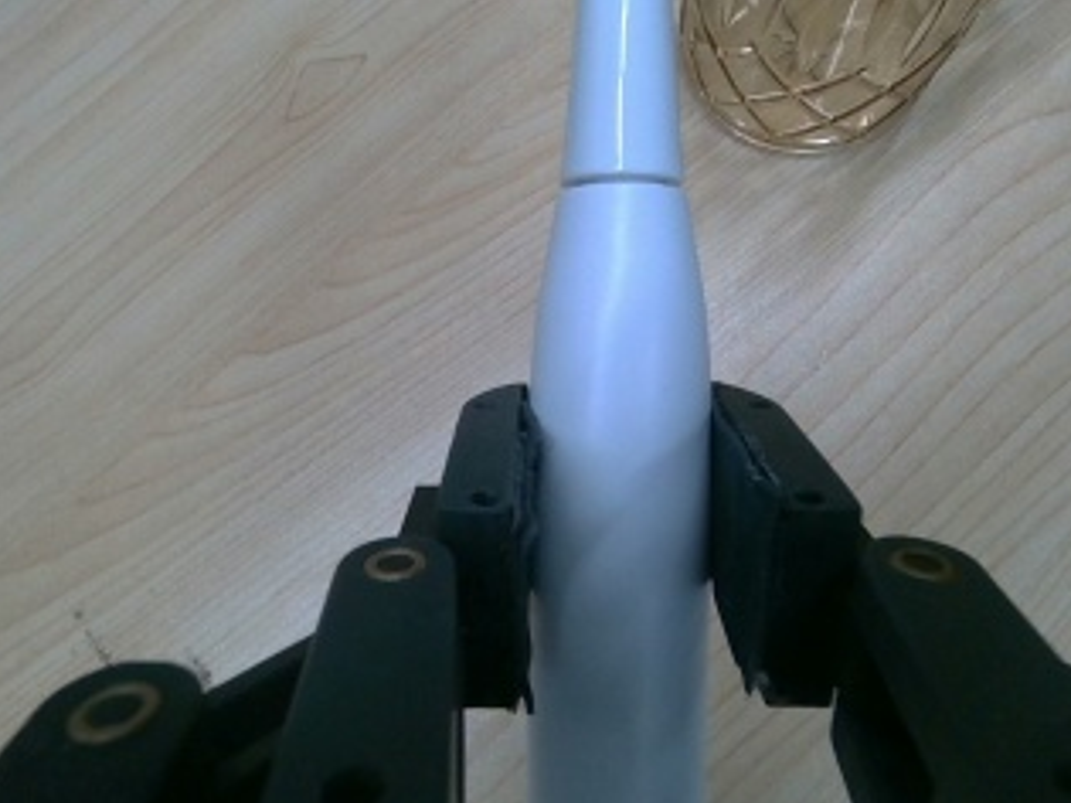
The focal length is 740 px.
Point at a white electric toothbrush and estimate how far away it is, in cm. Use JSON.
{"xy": [623, 362], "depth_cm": 8.8}
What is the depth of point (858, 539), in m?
0.07
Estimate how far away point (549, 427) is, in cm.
9.2
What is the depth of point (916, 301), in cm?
19.7
